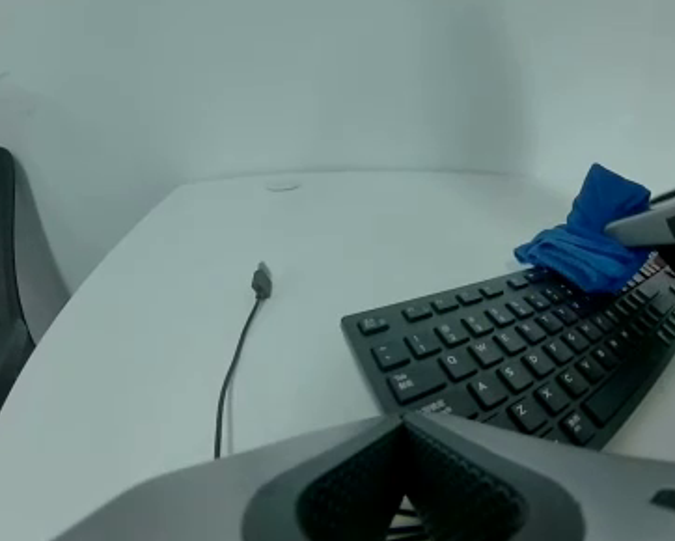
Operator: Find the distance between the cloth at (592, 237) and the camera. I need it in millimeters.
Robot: About 176 mm.
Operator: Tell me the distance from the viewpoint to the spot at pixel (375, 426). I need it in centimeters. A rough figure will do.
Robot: The spot at pixel (375, 426) sits about 9 cm away.
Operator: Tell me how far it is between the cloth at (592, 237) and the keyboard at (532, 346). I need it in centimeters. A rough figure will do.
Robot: 14 cm or so.
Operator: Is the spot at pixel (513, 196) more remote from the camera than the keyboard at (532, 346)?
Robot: yes
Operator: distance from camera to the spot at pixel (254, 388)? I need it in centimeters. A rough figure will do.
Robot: 15 cm from the camera.
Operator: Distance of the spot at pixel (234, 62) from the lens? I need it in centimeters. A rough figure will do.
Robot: 42 cm from the camera.
